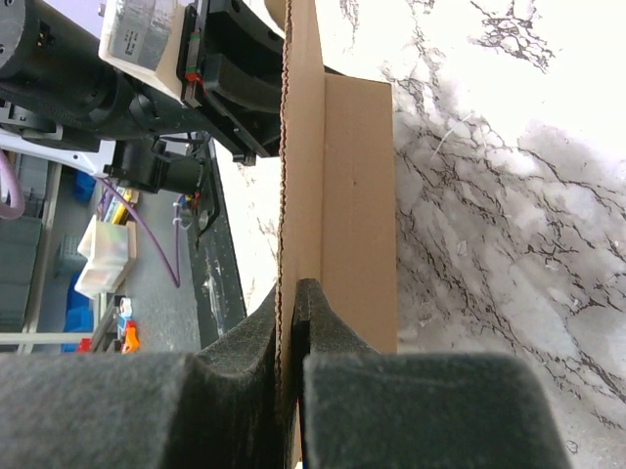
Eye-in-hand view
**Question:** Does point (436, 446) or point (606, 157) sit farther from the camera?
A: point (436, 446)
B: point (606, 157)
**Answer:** B

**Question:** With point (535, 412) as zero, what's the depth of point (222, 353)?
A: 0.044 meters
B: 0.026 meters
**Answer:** A

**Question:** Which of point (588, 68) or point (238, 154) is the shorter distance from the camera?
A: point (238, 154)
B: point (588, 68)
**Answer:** B

